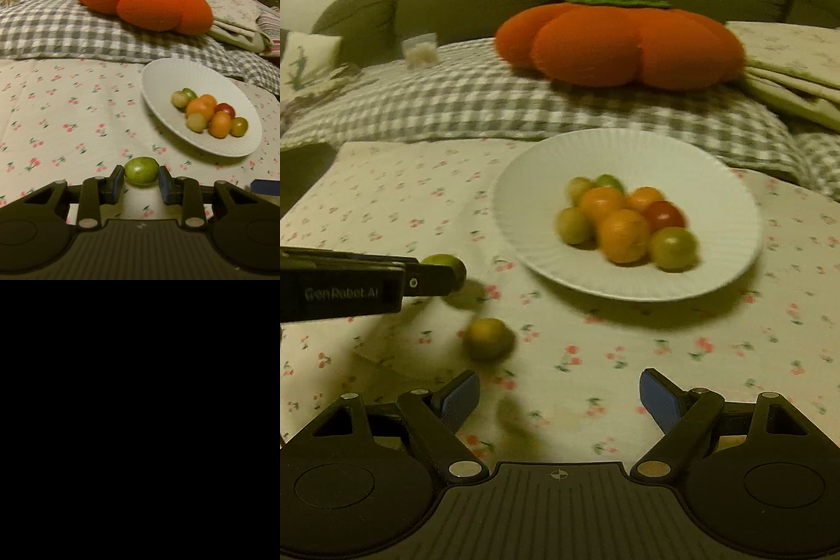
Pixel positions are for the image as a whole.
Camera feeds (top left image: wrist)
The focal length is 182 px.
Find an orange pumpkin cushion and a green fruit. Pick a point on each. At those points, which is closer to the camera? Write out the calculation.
Orange pumpkin cushion: pixel (146, 4), depth: about 28.2 cm
Green fruit: pixel (141, 170), depth: about 14.7 cm
Compare the depths: 14.7 < 28.2
Answer: green fruit
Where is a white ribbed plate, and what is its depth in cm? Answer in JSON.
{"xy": [163, 77], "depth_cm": 29.2}
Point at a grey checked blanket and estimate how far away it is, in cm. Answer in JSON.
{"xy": [46, 28], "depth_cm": 27.7}
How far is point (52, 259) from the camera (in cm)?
3.9
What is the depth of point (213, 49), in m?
0.42
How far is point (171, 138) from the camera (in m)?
0.24
